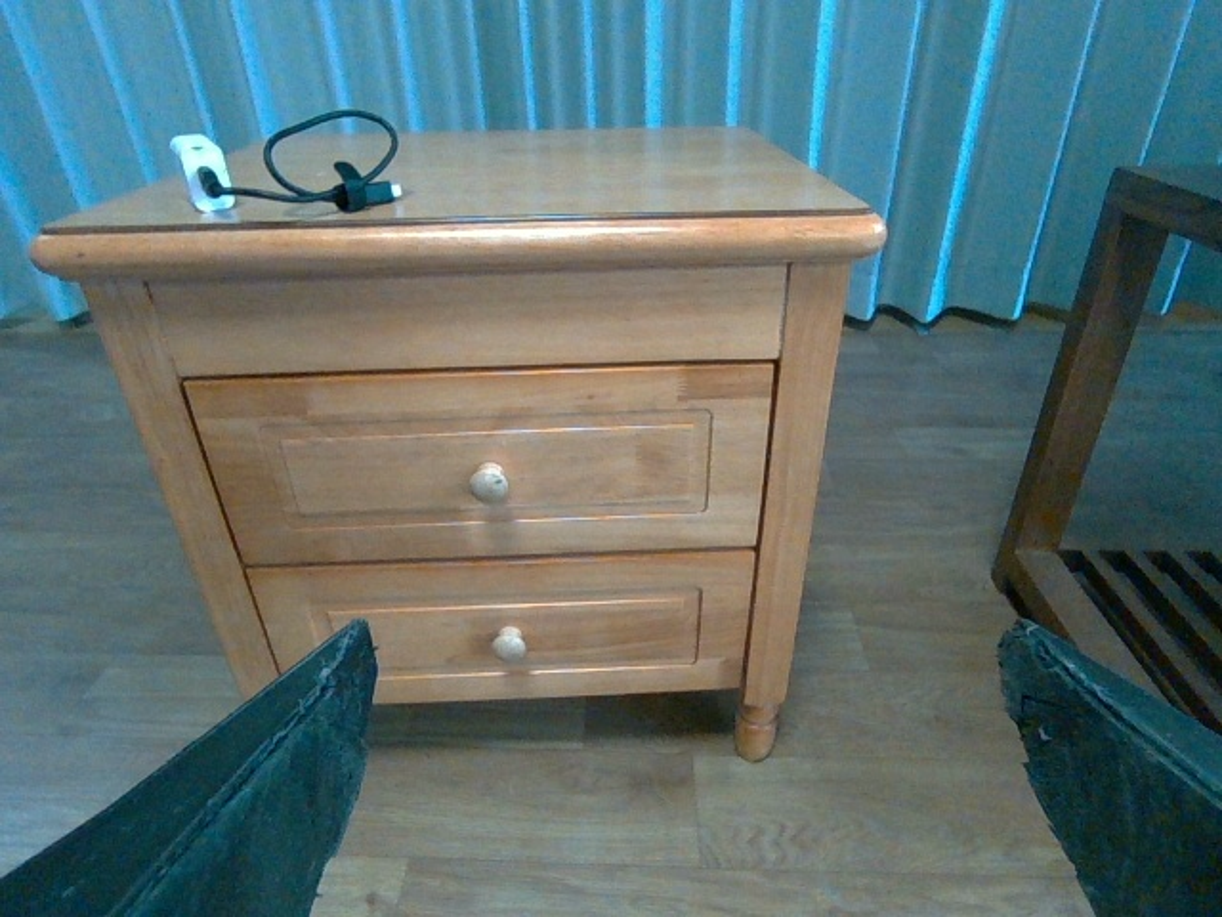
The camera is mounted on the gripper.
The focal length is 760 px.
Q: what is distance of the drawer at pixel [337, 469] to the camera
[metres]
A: The depth is 0.505 m.
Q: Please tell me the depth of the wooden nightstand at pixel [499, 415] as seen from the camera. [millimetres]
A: It's roughly 490 mm from the lens.
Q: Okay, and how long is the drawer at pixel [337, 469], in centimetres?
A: Probably 36.9 cm.
